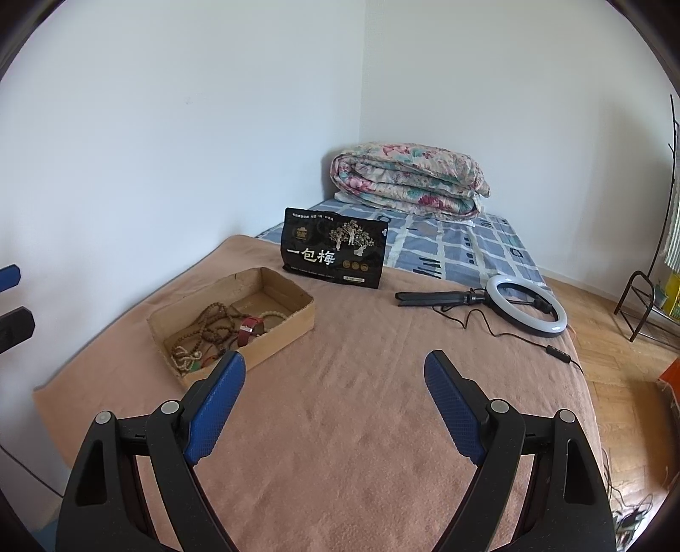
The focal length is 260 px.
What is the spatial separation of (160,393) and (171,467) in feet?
1.196

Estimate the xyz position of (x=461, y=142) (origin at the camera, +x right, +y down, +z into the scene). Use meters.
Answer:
(0.761, -0.840, 1.268)

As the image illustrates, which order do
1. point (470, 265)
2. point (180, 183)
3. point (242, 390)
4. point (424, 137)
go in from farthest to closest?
point (424, 137) > point (470, 265) > point (180, 183) > point (242, 390)

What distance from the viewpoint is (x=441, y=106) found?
120.4 cm

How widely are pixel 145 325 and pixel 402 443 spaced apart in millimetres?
503

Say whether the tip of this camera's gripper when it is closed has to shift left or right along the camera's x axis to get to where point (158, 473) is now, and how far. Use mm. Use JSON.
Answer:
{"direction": "left", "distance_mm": 48}

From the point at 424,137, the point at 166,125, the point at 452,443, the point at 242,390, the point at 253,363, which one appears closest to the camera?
the point at 452,443

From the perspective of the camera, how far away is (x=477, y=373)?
1.229ft

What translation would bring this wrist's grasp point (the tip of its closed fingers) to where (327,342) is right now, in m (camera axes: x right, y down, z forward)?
(-0.014, 0.065, 0.309)

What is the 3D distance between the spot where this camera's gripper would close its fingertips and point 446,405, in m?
0.061

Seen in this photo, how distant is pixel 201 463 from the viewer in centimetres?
23.4

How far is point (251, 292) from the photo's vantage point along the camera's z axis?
527 millimetres

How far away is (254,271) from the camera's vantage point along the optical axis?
0.517m

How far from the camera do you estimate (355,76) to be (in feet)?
3.966

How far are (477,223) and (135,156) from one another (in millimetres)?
1380

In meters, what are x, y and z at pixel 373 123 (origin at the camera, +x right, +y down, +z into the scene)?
(0.244, -0.995, 1.413)

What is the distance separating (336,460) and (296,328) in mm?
219

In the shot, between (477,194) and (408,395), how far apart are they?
102.5 cm

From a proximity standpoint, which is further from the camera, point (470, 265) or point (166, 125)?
point (470, 265)

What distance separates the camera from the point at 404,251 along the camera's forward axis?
0.798 meters

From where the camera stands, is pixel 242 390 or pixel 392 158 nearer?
pixel 242 390

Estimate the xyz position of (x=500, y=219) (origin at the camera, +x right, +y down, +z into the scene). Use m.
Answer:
(0.976, -0.369, 1.286)

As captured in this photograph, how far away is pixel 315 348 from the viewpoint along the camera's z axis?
42.4 cm

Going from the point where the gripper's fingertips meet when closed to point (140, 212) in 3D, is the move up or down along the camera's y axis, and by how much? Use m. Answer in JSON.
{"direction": "up", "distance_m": 0.190}

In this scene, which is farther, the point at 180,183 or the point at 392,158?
the point at 392,158

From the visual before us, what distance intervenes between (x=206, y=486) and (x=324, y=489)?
0.458 feet

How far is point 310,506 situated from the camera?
0.681 feet
